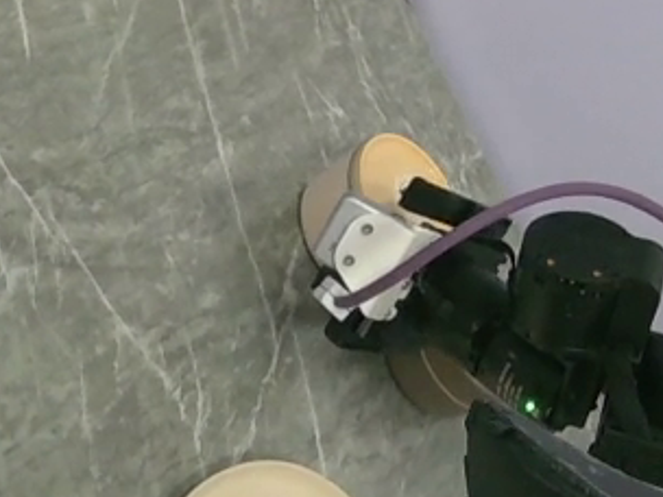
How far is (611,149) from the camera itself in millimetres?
910

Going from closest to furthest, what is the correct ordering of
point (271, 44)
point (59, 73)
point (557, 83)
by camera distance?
point (59, 73), point (271, 44), point (557, 83)

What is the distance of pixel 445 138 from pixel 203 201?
0.351 m

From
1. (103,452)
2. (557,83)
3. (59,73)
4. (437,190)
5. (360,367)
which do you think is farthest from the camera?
(557,83)

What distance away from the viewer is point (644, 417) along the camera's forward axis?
0.444 metres

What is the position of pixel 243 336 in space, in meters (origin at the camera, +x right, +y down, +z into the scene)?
(-0.062, 0.062, 0.594)

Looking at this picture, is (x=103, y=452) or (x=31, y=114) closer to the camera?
(x=103, y=452)

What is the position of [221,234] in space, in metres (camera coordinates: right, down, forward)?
(-0.080, -0.010, 0.616)

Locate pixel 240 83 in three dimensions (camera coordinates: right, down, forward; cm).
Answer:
(-7.4, -13.2, 69.7)

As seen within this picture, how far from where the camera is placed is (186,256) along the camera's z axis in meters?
0.586

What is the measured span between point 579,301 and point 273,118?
35.3cm

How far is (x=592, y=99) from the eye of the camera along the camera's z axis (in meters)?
0.910

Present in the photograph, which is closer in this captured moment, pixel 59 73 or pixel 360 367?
pixel 59 73

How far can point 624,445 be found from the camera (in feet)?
1.442

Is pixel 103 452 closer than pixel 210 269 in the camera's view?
Yes

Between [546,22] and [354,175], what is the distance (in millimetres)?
381

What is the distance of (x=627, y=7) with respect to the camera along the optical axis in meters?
0.870

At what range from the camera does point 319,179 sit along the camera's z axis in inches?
27.05

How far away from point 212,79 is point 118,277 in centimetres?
20.8

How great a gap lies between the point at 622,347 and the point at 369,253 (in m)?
0.138

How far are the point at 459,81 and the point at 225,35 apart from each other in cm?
33.4

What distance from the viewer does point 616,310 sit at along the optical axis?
0.434 m

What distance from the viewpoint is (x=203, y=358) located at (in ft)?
1.839
